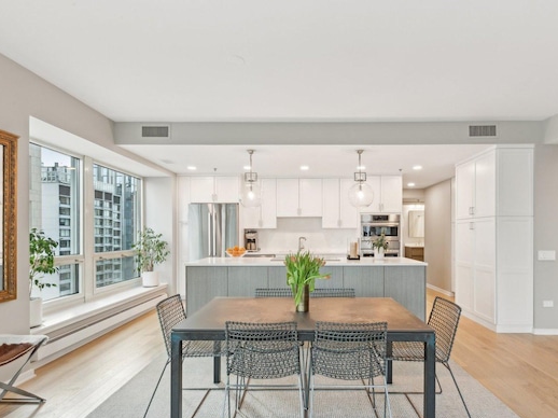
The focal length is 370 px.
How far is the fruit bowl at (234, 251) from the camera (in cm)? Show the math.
Opposite edges: (226, 253), (246, 249)
Physical size: about 30.6 cm
Size in pixels = sqrt((246 - 226)^2 + (253 - 249)^2) = 20 px
Depth = focal length * physical size / size in pixels = 370 * 30.6 / 20 = 566.1 cm
